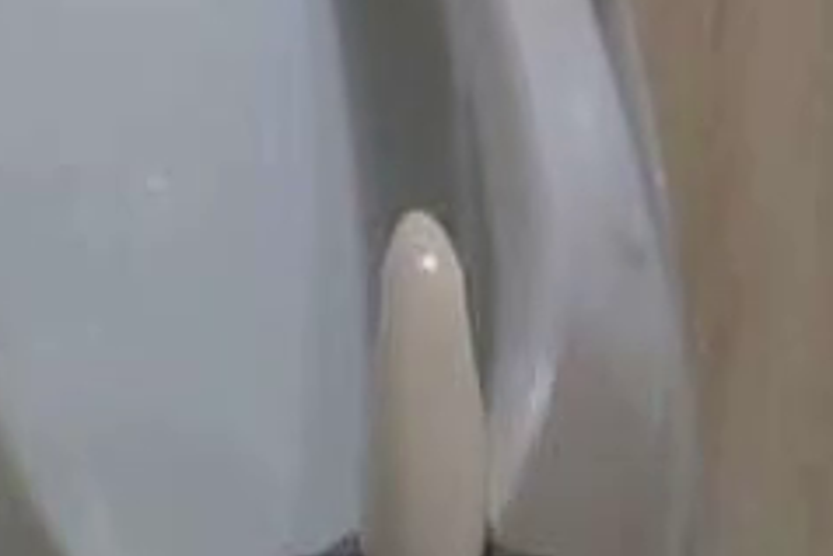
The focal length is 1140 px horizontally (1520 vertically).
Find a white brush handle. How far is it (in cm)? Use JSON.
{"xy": [432, 473], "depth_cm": 18.1}
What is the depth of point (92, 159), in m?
0.295
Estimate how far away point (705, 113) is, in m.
0.742
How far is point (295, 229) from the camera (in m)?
0.351
